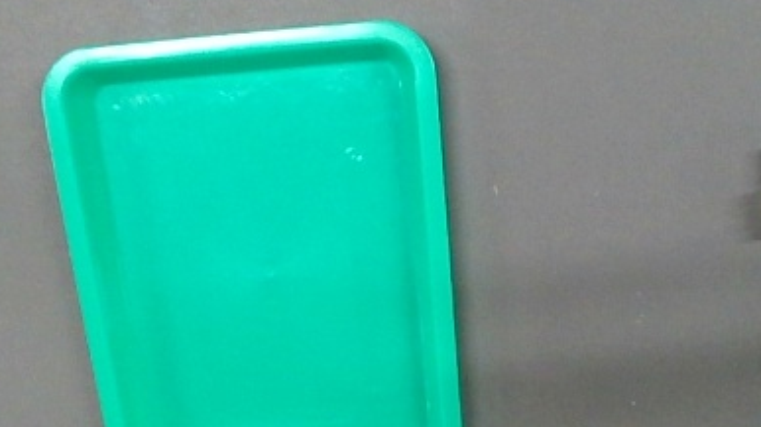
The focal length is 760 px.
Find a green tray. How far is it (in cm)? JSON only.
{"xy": [252, 197], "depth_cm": 54.7}
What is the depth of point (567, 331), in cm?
57.2
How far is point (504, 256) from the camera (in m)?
0.56
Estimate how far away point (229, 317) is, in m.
0.57
